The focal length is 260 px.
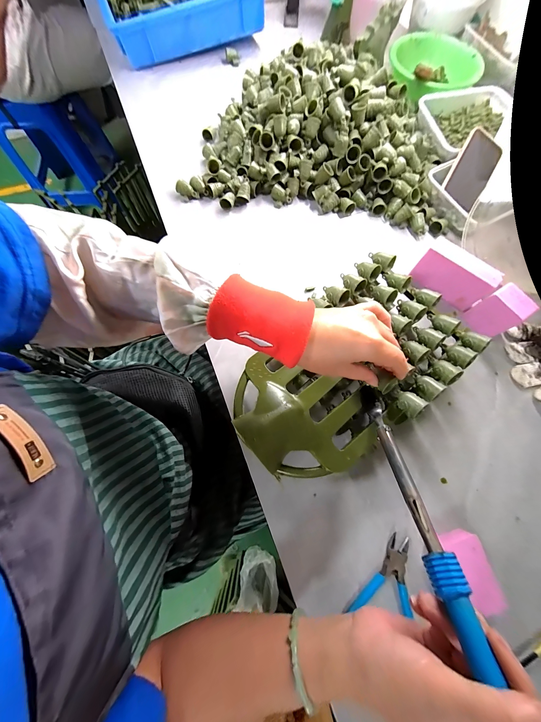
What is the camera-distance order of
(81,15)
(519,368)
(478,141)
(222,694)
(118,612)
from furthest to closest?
1. (81,15)
2. (478,141)
3. (519,368)
4. (222,694)
5. (118,612)

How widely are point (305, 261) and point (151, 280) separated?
377 mm

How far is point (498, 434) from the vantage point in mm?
370

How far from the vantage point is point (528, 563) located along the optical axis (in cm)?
30.9

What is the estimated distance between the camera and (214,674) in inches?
9.50

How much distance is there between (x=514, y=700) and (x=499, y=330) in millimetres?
394

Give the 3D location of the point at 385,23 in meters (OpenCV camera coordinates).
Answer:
(0.255, -0.751, 0.573)

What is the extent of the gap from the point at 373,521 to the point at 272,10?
1.26 meters

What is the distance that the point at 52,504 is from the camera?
181 millimetres

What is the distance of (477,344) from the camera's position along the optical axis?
329 mm

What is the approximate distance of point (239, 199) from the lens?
483 millimetres

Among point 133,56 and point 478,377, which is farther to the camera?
point 133,56

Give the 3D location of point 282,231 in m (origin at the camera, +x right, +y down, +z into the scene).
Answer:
(0.024, -0.256, 0.510)

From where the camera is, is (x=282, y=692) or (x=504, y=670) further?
(x=282, y=692)

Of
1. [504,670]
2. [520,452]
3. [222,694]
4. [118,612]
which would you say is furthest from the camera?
[520,452]

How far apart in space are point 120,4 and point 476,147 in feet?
2.96

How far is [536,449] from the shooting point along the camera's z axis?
0.37m

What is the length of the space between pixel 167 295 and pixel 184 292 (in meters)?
0.02

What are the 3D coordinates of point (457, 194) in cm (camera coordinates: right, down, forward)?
(34.7, -30.9, 47.7)

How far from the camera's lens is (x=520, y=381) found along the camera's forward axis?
0.39m

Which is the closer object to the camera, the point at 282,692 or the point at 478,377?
the point at 282,692

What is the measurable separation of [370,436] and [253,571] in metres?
0.67

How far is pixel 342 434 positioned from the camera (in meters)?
0.34
